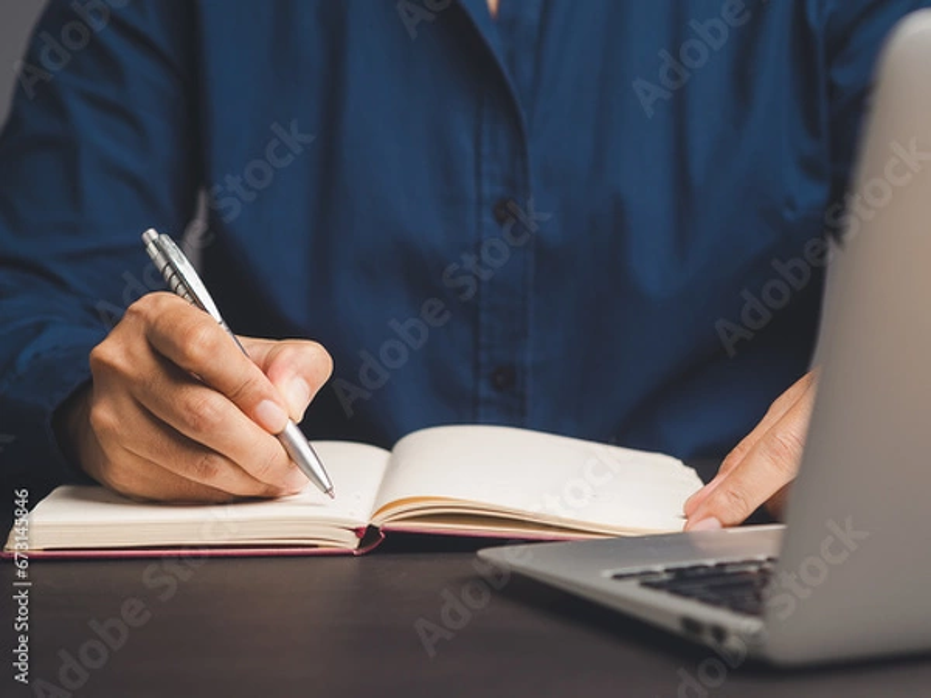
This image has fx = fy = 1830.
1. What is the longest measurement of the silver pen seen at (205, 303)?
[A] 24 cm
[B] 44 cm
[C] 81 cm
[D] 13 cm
D
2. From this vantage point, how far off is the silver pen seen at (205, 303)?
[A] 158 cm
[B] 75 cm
B
